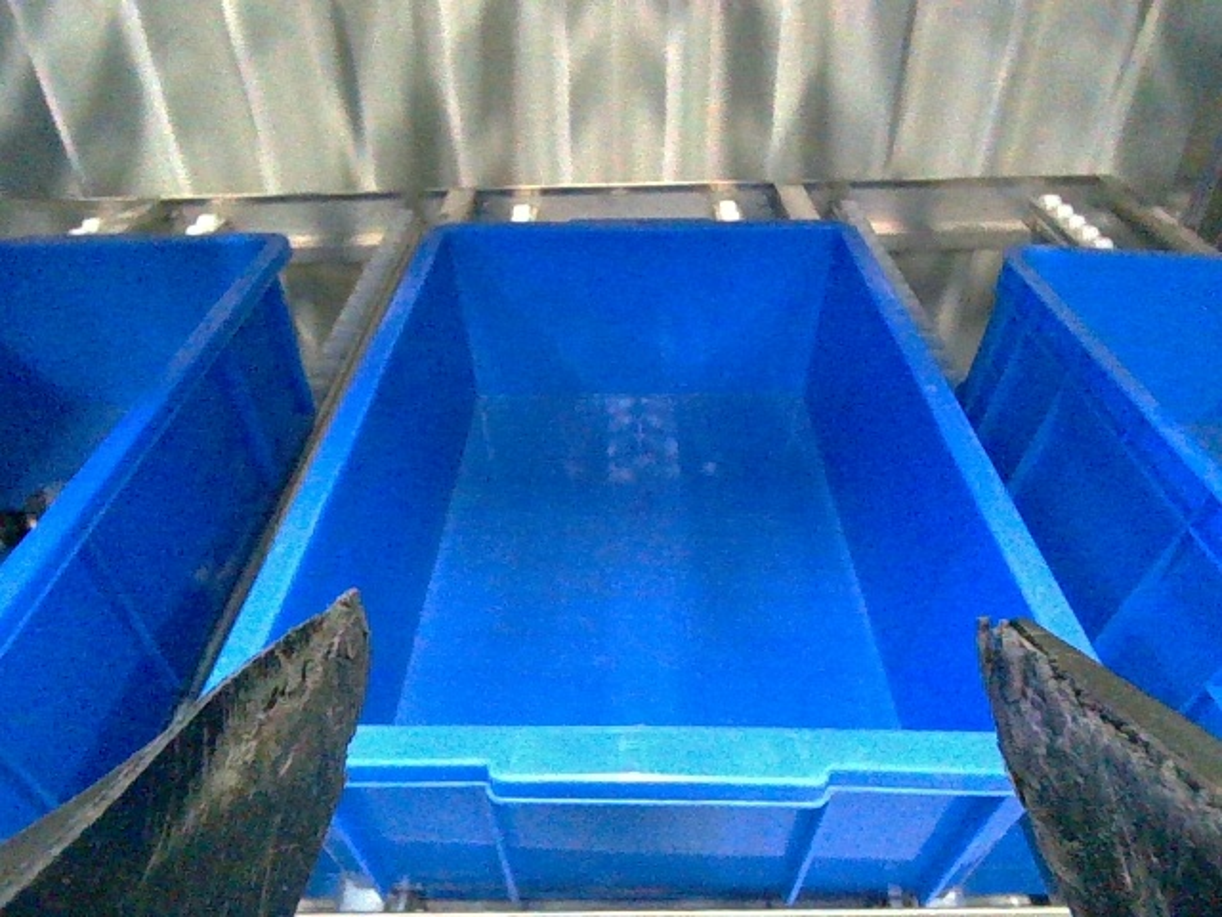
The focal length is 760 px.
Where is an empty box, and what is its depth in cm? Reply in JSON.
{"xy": [661, 516], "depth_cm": 63.7}
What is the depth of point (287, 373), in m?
0.639
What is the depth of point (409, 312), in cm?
57.4
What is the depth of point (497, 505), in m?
0.649
